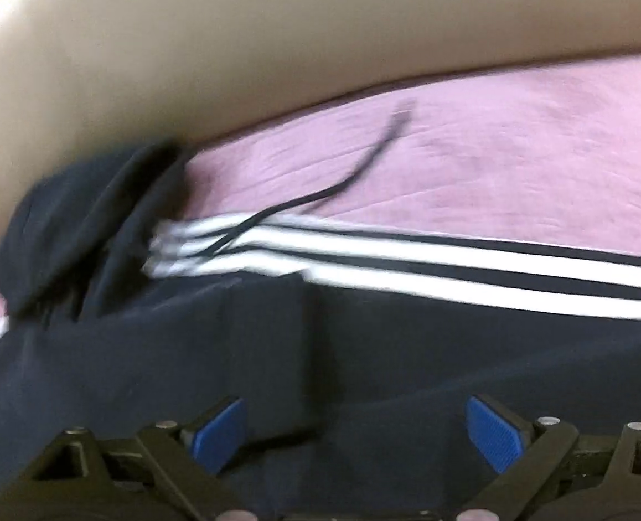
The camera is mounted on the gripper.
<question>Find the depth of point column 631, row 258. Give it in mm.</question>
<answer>206 millimetres</answer>
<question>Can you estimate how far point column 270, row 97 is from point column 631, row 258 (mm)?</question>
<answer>383 millimetres</answer>
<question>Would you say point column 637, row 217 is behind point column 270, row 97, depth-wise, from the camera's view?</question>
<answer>no</answer>
